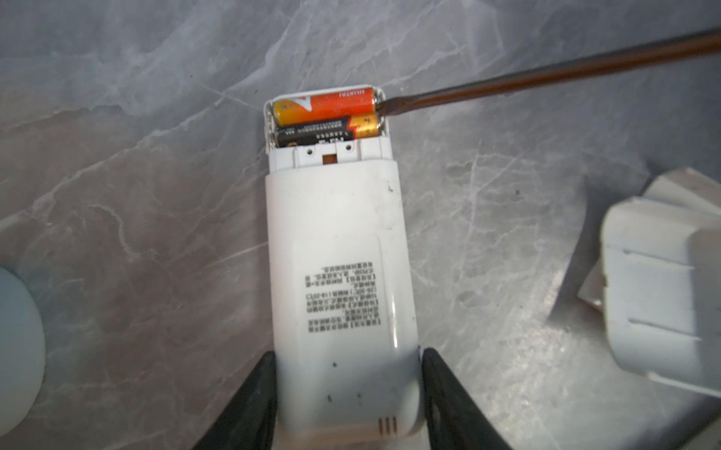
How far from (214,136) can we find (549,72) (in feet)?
0.513

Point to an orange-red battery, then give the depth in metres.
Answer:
[328, 106], 0.103 metres

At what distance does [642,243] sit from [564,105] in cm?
5.8

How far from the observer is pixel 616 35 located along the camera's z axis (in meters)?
0.103

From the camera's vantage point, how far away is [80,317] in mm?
136

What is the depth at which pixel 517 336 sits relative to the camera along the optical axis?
103mm

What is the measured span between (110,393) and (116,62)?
0.549 ft

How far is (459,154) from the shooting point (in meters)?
0.110

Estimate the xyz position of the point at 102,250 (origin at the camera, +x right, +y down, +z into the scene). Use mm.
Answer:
(-134, 15, 136)

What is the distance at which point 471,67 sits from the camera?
0.365ft

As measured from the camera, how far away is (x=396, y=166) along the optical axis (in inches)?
3.94

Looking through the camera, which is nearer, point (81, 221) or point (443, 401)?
point (443, 401)

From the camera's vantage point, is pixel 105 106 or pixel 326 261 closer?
pixel 326 261

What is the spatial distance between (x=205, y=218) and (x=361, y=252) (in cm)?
8.6

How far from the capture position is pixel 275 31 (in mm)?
126

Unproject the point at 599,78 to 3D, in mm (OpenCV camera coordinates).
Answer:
(102, -55, 103)

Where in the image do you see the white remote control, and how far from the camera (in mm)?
(335, 273), 90 mm

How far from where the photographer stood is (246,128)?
12.6cm
